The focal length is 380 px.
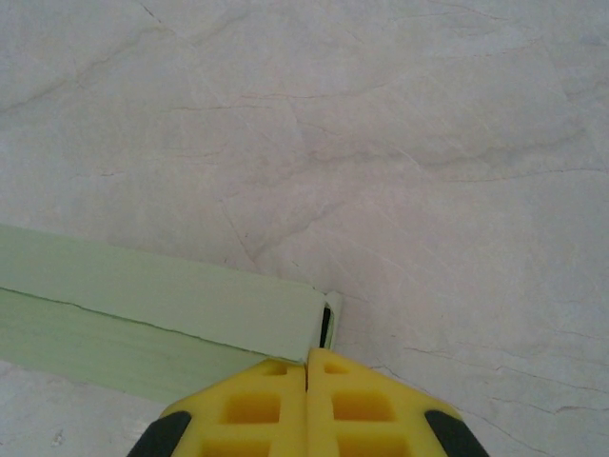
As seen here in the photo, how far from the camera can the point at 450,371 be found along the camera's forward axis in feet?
0.663

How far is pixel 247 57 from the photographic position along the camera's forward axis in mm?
239

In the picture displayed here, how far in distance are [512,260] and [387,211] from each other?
0.238 feet

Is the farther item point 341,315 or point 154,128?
point 154,128

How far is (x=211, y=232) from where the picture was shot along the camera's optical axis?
229 millimetres

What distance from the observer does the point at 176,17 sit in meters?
0.249

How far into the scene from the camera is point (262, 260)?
22.3cm

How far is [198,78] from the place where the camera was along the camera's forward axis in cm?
24.2

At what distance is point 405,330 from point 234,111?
167 mm

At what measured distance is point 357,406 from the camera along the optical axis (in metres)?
0.072

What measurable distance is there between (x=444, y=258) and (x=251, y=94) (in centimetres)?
15.3

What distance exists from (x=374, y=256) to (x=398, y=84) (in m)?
0.105

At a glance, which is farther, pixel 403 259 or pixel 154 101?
pixel 154 101

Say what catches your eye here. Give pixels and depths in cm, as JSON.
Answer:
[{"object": "paper box", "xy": [162, 295], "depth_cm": 10.9}]

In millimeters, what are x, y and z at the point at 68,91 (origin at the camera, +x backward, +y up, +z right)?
(-254, 95, -159)

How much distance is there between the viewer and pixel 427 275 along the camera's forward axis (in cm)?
20.9

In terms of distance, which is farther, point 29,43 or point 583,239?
point 29,43

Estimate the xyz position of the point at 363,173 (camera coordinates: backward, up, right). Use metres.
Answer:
(-0.221, 0.033, 0.037)
